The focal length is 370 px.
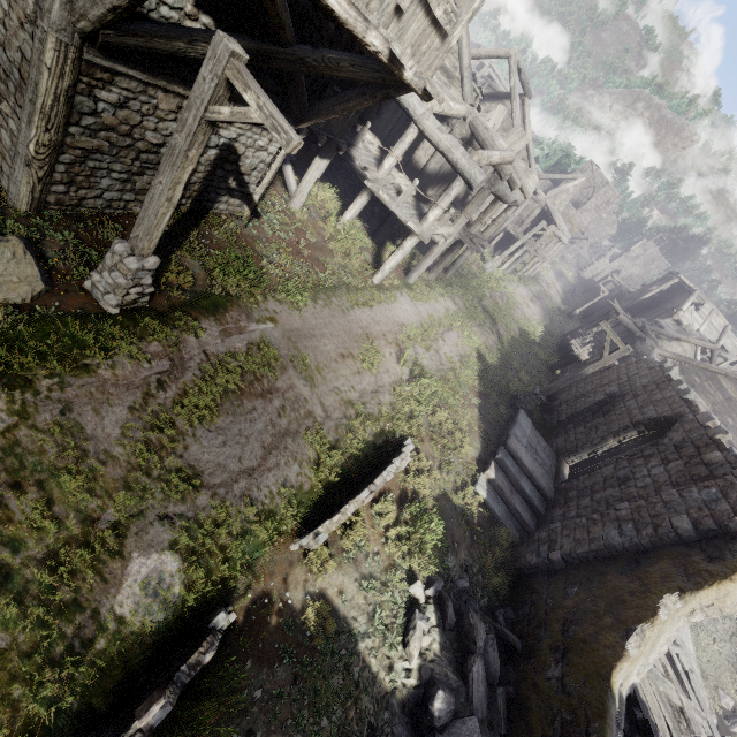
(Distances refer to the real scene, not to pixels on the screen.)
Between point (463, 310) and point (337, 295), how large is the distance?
8.62m

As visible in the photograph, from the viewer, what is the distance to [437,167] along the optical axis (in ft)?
45.4

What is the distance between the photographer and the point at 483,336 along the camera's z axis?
58.4 feet

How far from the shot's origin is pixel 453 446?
11070mm

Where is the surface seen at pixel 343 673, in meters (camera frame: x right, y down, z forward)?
(-0.41, 5.05, 6.11)

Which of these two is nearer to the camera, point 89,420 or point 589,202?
point 89,420

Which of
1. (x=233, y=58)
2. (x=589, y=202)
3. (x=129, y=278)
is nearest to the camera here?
(x=233, y=58)

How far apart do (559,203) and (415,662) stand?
38126mm

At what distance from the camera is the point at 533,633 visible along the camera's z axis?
8047mm

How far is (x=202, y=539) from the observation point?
564 centimetres

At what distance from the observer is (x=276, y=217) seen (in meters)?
11.7

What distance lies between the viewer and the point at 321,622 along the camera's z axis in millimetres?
6285

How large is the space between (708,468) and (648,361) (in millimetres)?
9024

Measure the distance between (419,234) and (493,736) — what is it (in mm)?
12493

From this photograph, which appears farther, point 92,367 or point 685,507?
point 685,507

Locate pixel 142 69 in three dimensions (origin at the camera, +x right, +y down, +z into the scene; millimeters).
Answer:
(-3708, -4897, 6039)

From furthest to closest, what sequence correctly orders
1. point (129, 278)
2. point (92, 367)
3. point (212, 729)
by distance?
point (129, 278) → point (92, 367) → point (212, 729)

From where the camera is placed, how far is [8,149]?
6371 millimetres

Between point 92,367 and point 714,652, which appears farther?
point 714,652

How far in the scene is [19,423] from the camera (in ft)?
16.4

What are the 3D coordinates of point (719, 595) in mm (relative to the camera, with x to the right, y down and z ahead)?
(6282, 4074, 6602)

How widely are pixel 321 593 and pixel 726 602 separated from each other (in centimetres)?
723

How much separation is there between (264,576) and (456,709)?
4.21 m
